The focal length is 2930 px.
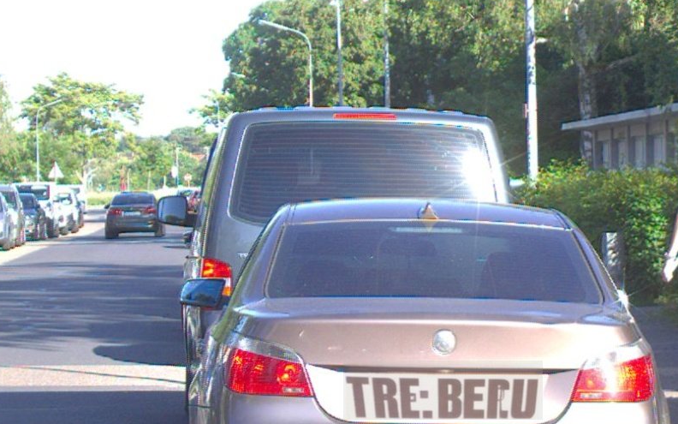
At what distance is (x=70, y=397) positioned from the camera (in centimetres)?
2115

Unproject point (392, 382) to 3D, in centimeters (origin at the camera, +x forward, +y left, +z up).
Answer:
(1014, -18, -59)

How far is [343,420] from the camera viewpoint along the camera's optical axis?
10341mm

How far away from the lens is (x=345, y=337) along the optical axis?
1035 centimetres

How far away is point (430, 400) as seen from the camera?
10504mm

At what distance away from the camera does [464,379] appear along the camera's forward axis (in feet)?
33.6

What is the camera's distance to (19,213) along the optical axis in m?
74.1

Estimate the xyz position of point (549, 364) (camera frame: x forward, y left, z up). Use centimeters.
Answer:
(1037, -74, -53)

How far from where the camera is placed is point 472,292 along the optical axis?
437 inches

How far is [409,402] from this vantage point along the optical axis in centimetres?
1039

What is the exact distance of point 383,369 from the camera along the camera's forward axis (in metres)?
10.3

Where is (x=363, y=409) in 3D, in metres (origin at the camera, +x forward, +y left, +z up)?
(10.39, -0.09, -0.69)
